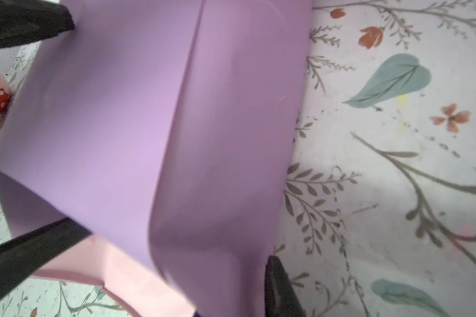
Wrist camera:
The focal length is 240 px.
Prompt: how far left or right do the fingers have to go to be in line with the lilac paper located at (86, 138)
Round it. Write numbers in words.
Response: Five centimetres to the left.

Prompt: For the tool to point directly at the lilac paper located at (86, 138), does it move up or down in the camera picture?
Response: Up.

